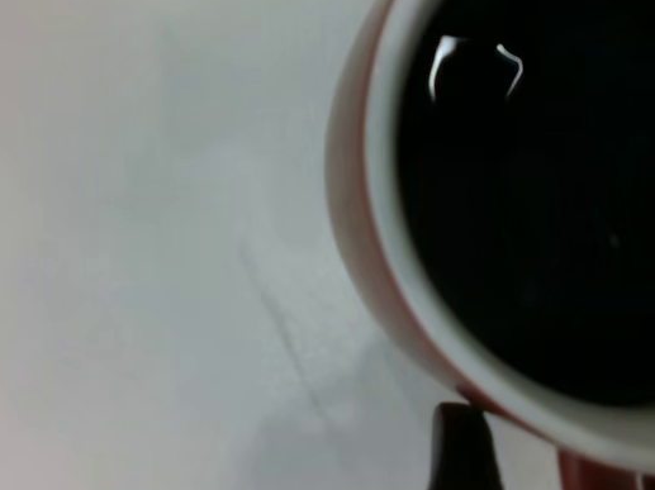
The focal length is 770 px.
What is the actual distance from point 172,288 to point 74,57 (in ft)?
0.21

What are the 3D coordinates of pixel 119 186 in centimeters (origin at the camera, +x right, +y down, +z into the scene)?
(-5.2, -1.5, 19.6)

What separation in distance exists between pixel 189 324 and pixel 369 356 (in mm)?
47

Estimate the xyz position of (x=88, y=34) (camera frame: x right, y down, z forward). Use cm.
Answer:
(-6.0, -5.3, 19.5)

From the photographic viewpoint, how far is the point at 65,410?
0.649ft

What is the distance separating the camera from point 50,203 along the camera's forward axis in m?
0.20

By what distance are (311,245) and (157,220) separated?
0.129 ft

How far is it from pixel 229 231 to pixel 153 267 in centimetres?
2.1

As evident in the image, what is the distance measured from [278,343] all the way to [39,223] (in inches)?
2.65

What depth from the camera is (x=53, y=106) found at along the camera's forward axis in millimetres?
195

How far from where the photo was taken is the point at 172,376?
0.648 feet

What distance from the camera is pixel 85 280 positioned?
0.645ft

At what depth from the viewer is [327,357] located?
0.20 meters

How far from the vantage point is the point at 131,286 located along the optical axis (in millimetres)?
197

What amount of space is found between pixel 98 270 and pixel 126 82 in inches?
1.88

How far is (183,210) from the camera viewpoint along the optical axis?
196 mm

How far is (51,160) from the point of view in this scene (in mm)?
196

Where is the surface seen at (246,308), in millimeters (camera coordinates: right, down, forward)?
(-21, 16, 197)
